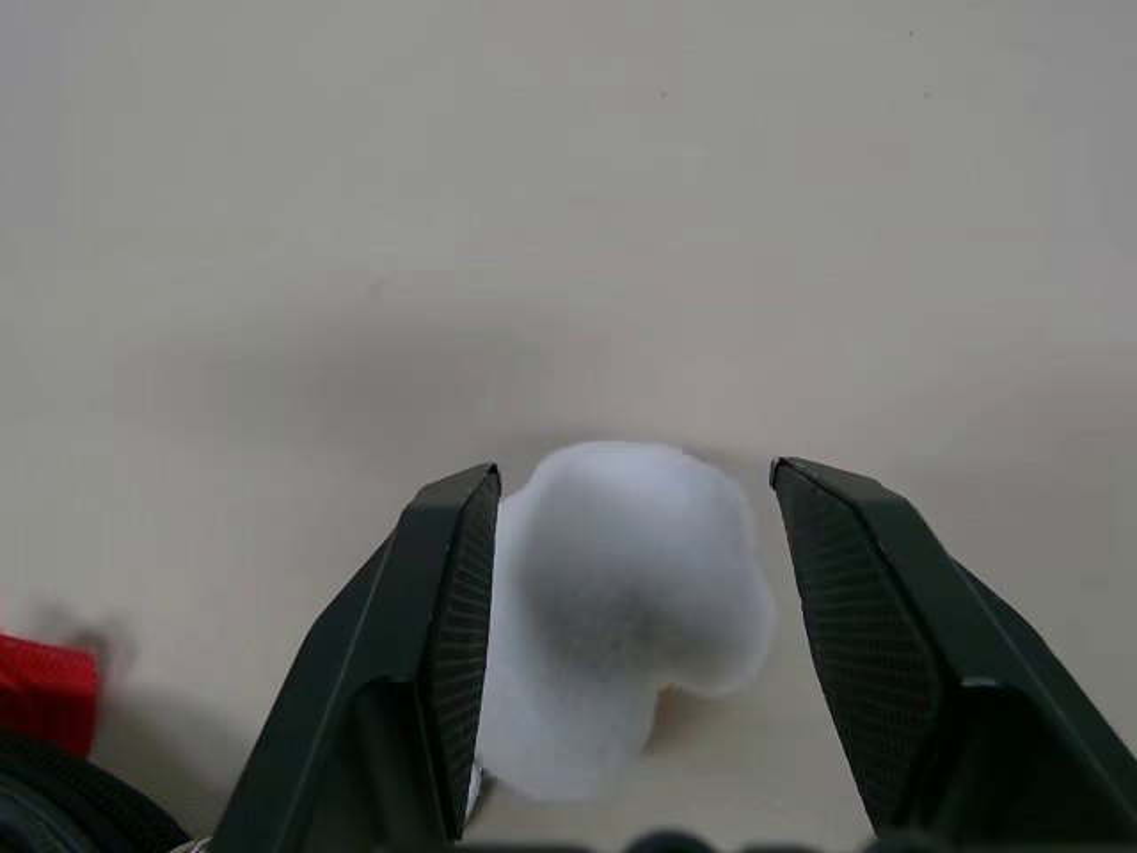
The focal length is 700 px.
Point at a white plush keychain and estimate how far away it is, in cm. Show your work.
Location: (629, 581)
Endpoints: (617, 777), (647, 444)
Size in pixels = sqrt((647 - 617)^2 + (777 - 444)^2) = 334 px
Physical size: about 5.4 cm
Distance from the camera = focal length * physical size / size in pixels = 700 * 5.4 / 334 = 11.3 cm
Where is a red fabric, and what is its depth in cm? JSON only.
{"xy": [48, 683], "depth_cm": 14.8}
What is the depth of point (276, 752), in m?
0.06
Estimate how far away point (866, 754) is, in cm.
7.4
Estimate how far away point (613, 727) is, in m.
0.11
